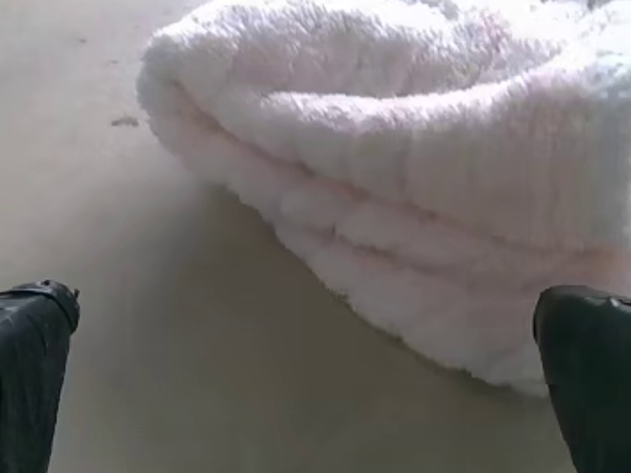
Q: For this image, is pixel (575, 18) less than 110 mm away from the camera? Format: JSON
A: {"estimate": false}
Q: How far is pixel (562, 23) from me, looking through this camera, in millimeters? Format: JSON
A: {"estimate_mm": 169}
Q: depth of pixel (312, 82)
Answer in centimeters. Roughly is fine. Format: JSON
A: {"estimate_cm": 16}
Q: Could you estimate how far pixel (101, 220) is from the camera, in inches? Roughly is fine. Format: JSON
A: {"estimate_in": 7}
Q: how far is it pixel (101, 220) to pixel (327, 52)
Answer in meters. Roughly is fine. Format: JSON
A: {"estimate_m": 0.08}
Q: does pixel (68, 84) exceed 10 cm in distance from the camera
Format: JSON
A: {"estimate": true}
